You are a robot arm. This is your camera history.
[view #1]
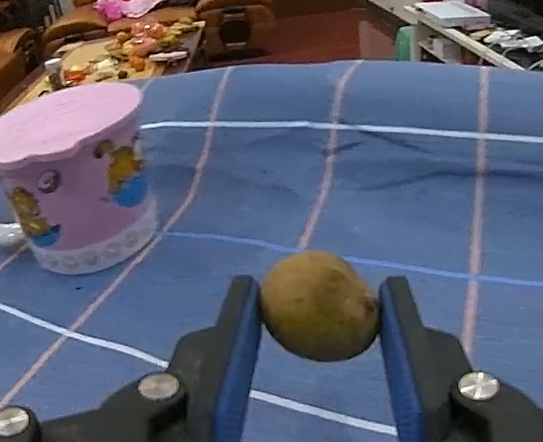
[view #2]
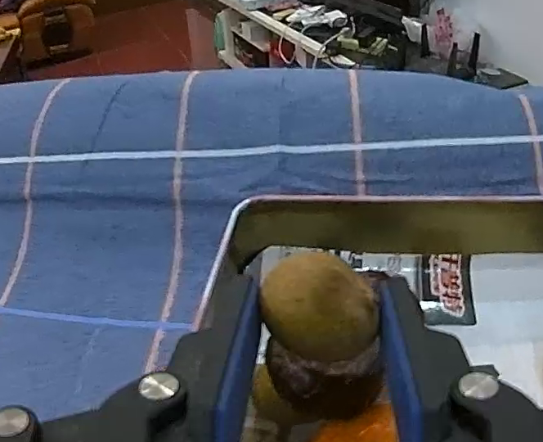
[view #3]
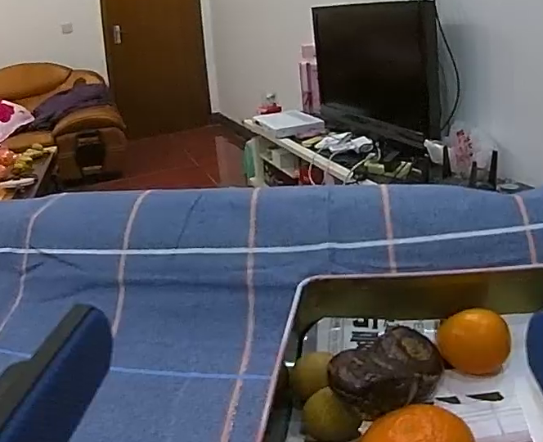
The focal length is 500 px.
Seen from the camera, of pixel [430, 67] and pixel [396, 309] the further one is pixel [430, 67].
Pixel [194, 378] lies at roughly 27.6 cm from the camera.
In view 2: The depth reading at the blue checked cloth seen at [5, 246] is 25.4 cm.
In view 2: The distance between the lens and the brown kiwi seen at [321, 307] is 11.0 cm.
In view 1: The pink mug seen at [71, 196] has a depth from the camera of 24.9 cm.
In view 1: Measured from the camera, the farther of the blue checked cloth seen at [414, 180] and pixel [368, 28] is pixel [368, 28].
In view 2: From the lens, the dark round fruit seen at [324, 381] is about 13.2 cm away.
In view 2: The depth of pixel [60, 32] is 284.8 cm.
